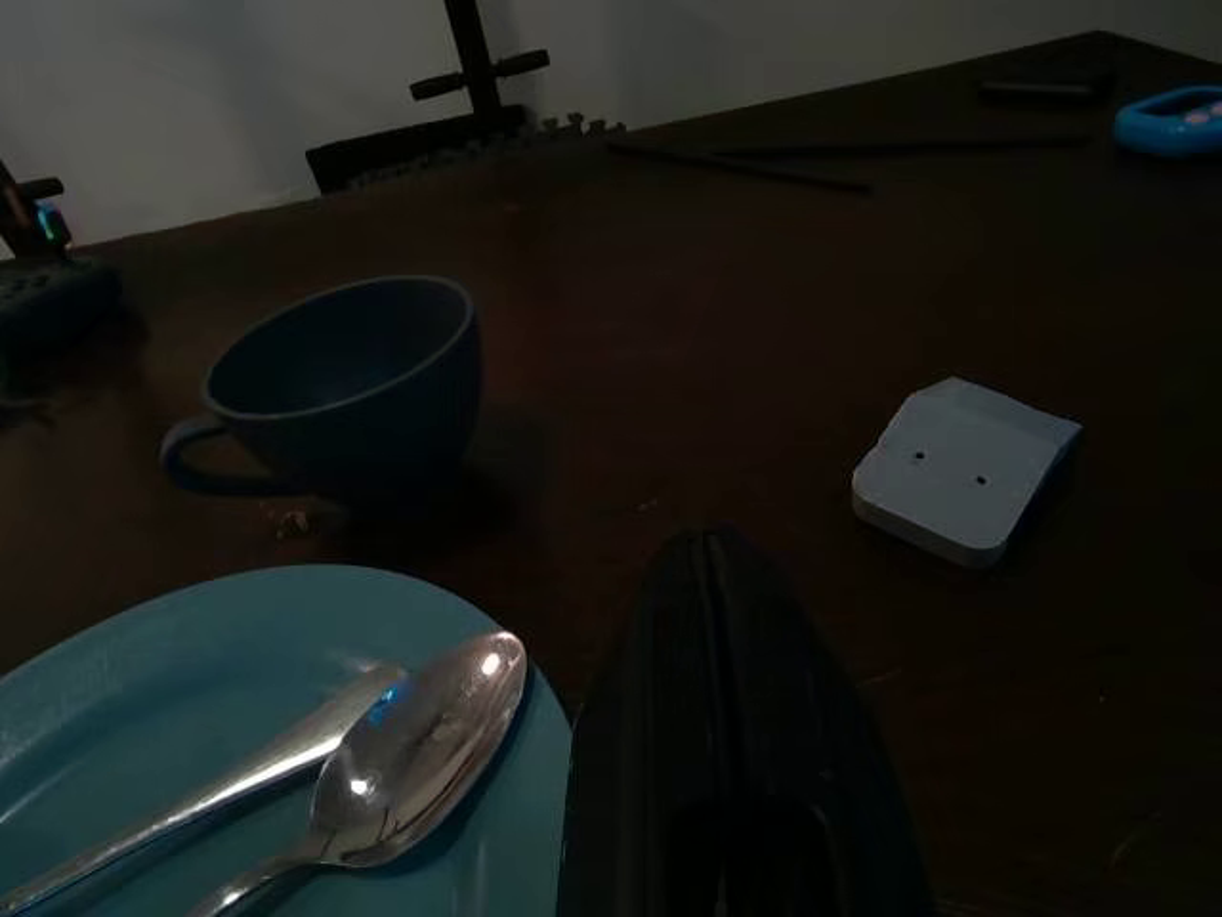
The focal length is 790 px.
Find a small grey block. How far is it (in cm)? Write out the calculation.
Location: (965, 470)
Opposite edges: (891, 421), (1030, 508)
Apparent span = sqrt((1030 - 891)^2 + (508 - 421)^2) = 164 px
True span ≈ 4.9 cm
Distance from the camera = focal length * true span / apparent span = 790 * 4.9 / 164 = 23.6 cm
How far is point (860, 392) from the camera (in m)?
0.295
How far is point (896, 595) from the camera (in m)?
0.216
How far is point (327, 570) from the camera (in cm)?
24.6
